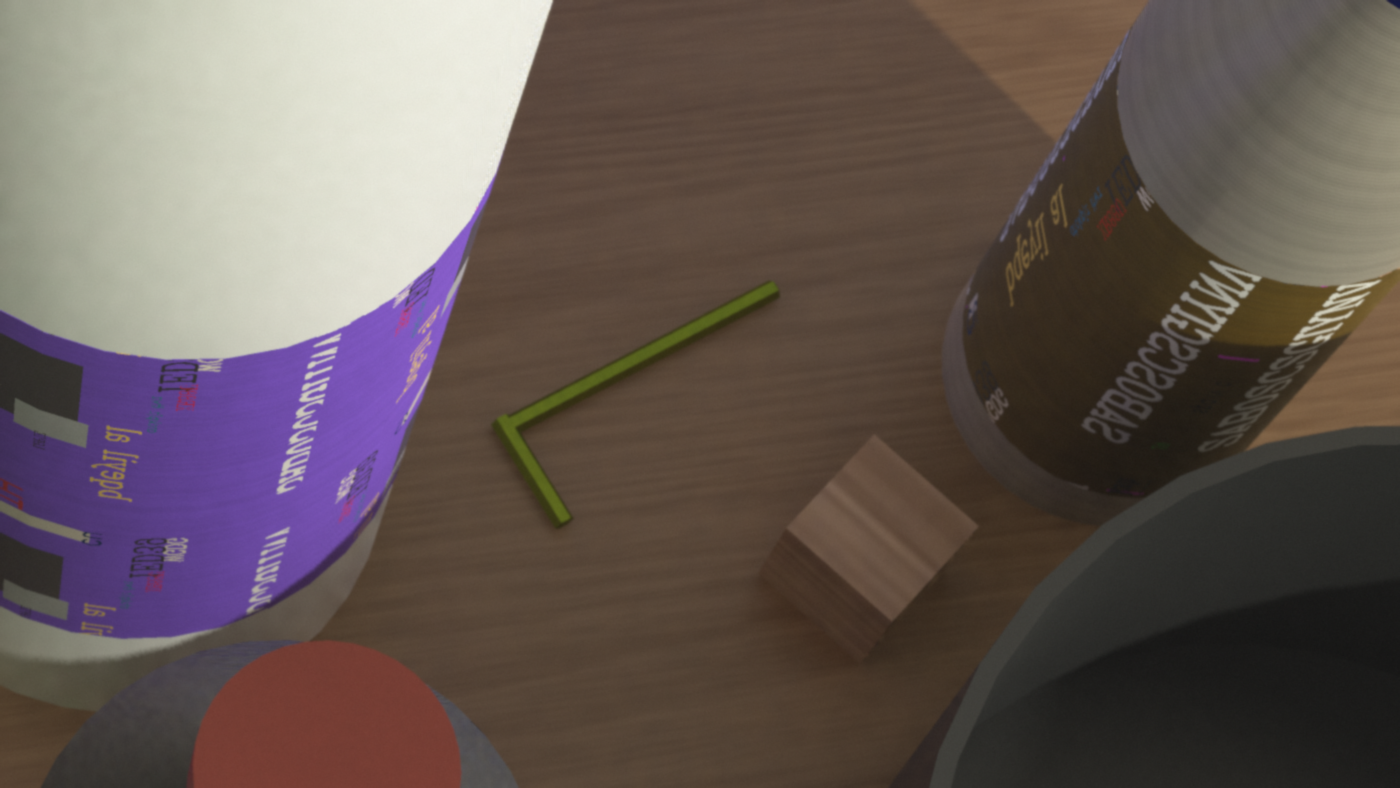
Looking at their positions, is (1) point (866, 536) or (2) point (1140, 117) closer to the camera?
(2) point (1140, 117)

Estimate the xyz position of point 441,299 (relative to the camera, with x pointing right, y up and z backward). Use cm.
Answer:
(-3.5, 1.3, -51.4)

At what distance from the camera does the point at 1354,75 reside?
53.0cm

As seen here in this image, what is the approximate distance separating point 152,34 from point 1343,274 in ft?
0.730

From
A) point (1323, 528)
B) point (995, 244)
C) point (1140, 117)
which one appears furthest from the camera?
point (995, 244)

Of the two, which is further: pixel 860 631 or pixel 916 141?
pixel 916 141

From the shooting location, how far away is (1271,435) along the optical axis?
0.678 m

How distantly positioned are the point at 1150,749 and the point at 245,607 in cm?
16.0

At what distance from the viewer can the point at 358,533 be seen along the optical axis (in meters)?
0.594

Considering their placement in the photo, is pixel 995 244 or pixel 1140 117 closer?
pixel 1140 117

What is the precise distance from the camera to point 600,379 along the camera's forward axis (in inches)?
25.74

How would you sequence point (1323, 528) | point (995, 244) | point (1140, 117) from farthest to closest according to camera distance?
point (995, 244) → point (1323, 528) → point (1140, 117)

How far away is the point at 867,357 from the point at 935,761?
0.141 meters

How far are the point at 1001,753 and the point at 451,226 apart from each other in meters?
0.194

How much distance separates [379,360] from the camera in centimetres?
50.8

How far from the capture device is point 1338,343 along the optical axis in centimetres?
60.3

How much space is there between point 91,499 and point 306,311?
0.227ft

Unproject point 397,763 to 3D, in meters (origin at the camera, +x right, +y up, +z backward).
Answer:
(-0.034, -0.041, -0.428)

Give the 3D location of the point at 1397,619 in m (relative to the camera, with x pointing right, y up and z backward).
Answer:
(0.116, -0.038, -0.638)

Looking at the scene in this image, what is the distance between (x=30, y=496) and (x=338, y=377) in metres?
0.057

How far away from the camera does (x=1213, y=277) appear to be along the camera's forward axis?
571mm

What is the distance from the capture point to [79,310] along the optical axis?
467mm

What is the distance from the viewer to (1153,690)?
25.53 inches
